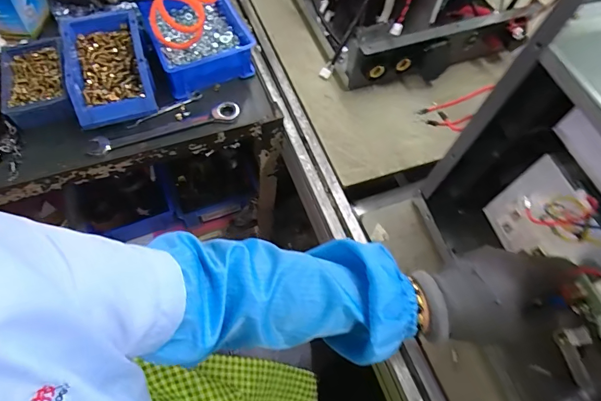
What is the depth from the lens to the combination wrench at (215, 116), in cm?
57.9
